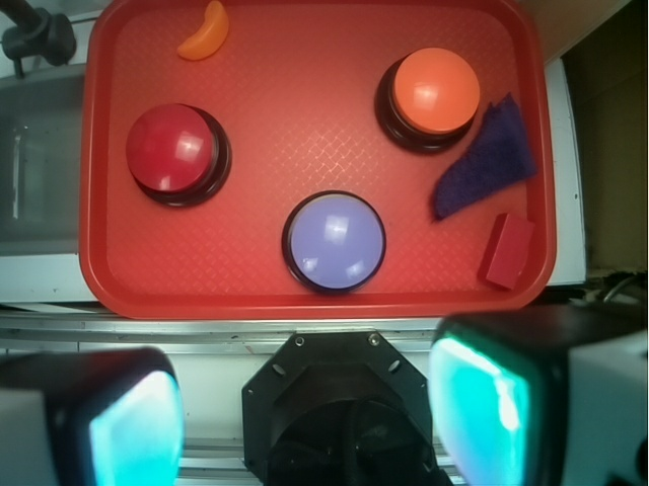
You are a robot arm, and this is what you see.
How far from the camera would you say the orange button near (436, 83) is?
26.4 centimeters

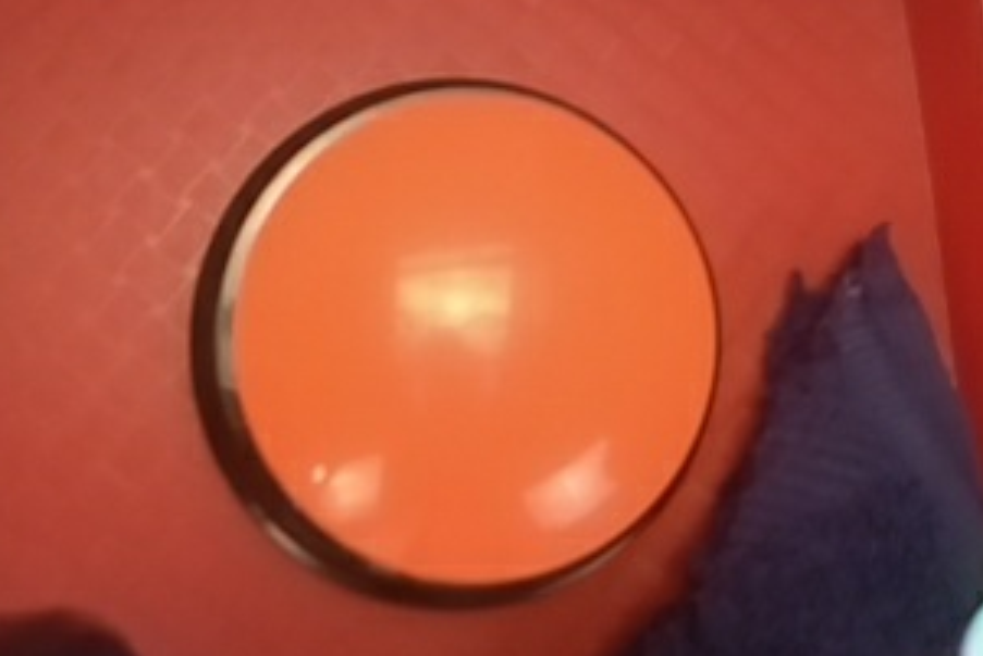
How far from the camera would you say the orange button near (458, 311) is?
15.8 centimeters

